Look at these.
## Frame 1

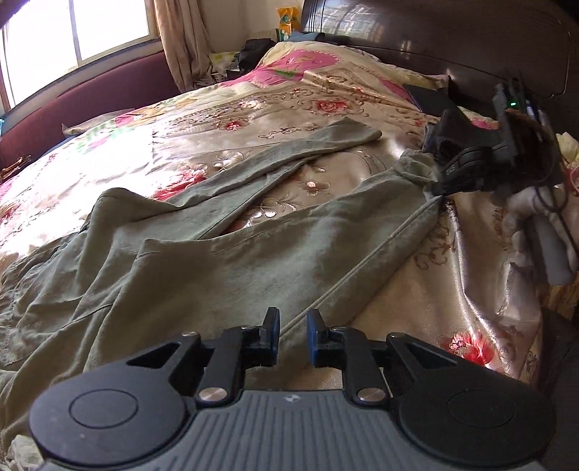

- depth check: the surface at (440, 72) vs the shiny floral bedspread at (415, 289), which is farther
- The surface at (440, 72) lies farther out.
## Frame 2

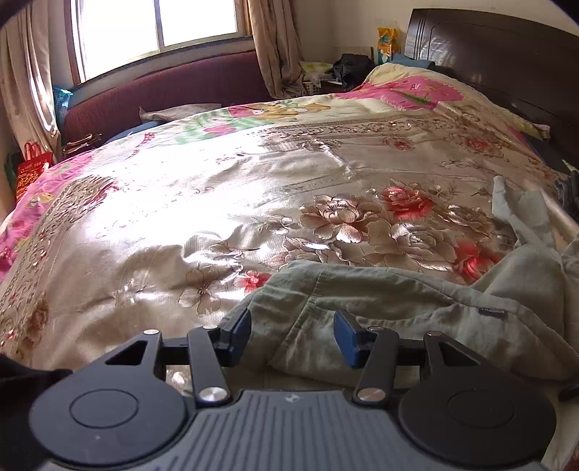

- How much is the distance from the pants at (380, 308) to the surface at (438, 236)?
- It comes to 19.1 centimeters.
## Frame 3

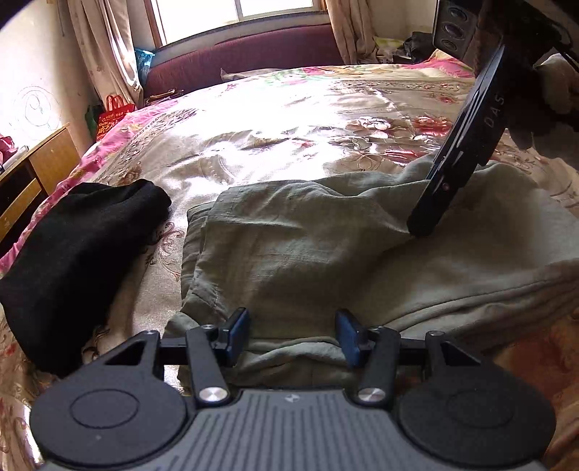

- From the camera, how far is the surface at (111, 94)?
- Estimated at 153.8 centimeters.
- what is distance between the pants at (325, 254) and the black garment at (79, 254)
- 22.5 centimeters or so.
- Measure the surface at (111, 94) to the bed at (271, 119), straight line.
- Looks like 204.0 centimeters.
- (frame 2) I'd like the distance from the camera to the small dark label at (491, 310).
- The small dark label at (491, 310) sits about 15.0 centimeters away.
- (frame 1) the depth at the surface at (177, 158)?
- Looks like 47.5 centimeters.
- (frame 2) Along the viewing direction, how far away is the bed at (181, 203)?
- Roughly 39.6 centimeters from the viewpoint.
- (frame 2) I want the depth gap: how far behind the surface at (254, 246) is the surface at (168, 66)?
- 122.2 centimeters behind.
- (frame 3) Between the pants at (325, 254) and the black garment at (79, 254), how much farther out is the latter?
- The black garment at (79, 254) is farther by 3.6 centimeters.
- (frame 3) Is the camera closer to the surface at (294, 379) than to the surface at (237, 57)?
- yes
